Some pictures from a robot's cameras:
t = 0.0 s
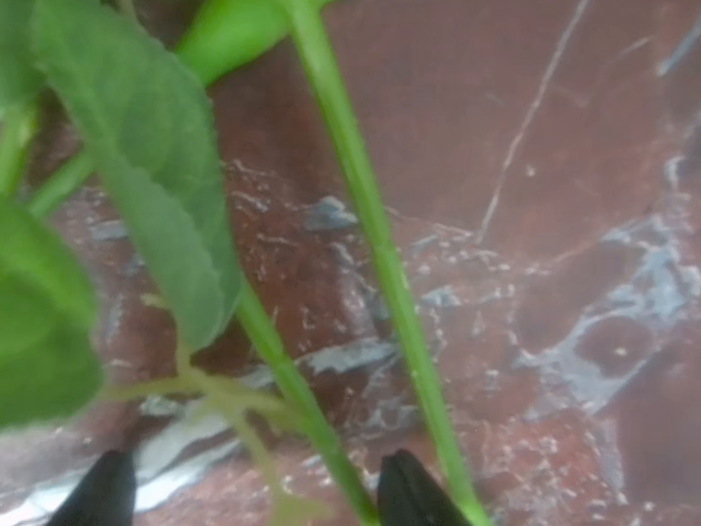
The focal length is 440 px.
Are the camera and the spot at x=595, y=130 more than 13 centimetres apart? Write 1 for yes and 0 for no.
0
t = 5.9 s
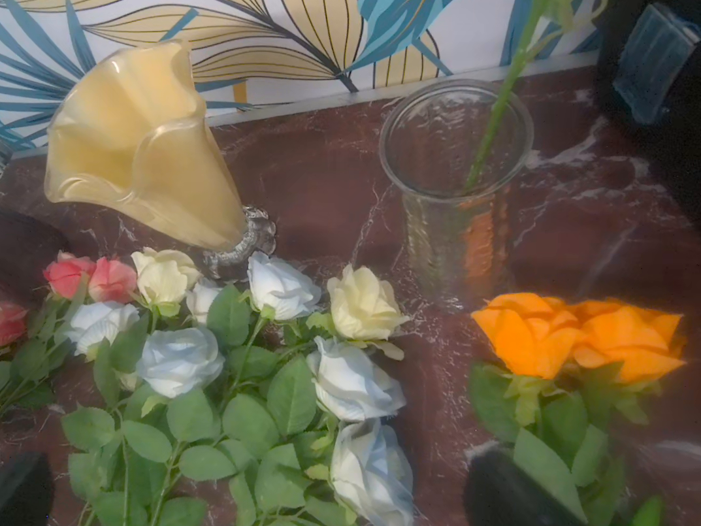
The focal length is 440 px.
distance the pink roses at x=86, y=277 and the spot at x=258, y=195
My estimate is 23.1 centimetres.
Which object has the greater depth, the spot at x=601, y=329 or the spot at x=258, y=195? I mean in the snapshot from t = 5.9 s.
The spot at x=258, y=195, by depth.
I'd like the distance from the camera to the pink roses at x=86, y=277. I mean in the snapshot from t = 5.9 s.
Maybe 48.6 centimetres.
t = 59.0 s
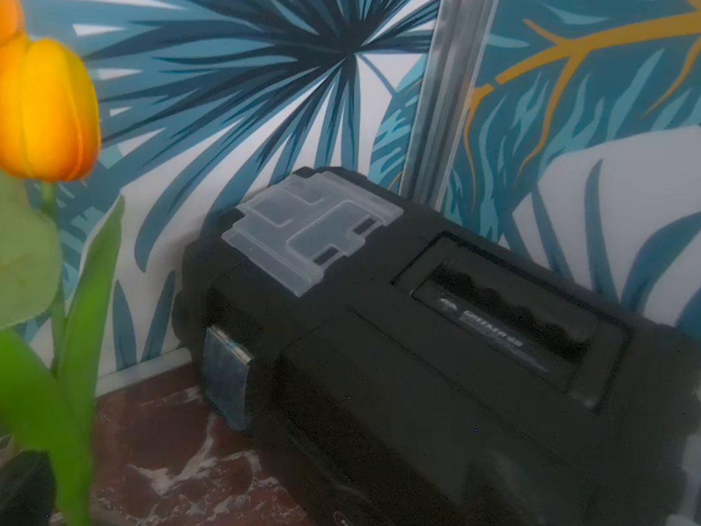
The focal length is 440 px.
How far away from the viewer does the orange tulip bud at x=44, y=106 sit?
It's roughly 12.0 centimetres from the lens.
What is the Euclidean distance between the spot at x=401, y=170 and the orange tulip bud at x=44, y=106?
The distance is about 44.5 centimetres.
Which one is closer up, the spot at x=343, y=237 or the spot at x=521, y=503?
That would be the spot at x=521, y=503.
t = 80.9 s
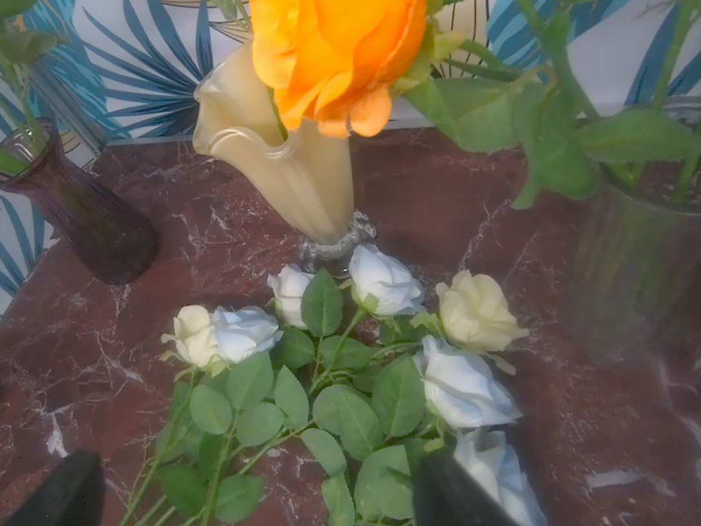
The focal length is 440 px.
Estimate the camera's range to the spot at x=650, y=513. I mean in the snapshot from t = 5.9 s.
34.6 centimetres.
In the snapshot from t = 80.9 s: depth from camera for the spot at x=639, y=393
Looks like 40.6 centimetres.
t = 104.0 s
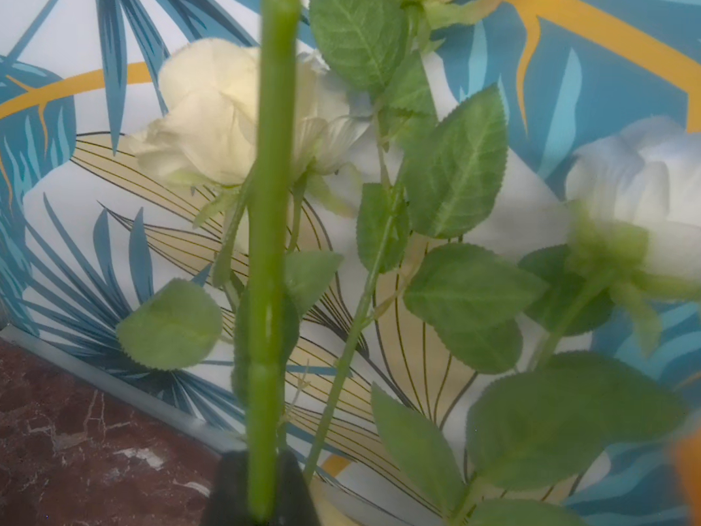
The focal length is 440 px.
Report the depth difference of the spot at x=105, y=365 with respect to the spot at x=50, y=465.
The spot at x=105, y=365 is farther by 9.7 centimetres.
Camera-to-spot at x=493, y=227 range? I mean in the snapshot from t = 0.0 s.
Depth: 10.7 centimetres.
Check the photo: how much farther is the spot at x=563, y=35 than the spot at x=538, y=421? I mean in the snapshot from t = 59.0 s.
Estimated 12.5 centimetres.
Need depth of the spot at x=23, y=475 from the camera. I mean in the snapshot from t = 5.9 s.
Estimated at 7.8 centimetres.
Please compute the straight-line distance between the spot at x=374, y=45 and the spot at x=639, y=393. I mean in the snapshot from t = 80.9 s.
It comes to 37.5 centimetres.
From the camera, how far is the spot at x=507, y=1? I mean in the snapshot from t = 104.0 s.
About 24.2 centimetres.
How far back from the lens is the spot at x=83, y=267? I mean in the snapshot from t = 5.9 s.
The camera is 49.5 centimetres from the spot at x=83, y=267.
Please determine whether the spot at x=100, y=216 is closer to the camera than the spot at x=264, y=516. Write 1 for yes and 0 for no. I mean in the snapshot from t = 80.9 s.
0
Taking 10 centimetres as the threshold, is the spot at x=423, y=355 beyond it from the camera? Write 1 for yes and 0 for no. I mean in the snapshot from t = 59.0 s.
1
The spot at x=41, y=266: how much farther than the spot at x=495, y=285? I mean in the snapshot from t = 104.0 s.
By about 29.1 centimetres.
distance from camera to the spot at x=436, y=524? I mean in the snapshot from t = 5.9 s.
Close to 37.5 centimetres.
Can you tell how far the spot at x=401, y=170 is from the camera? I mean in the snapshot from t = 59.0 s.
I'd say 53.4 centimetres.
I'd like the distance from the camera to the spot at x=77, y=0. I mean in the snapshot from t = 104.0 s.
29.0 centimetres.
